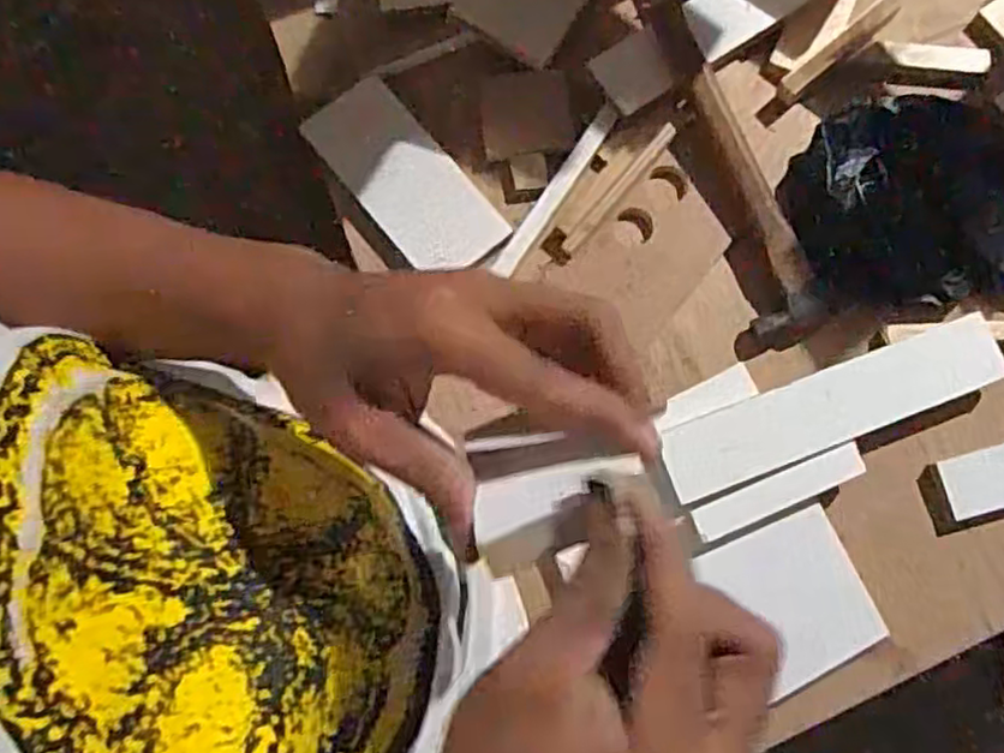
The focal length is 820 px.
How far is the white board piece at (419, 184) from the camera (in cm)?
71.9
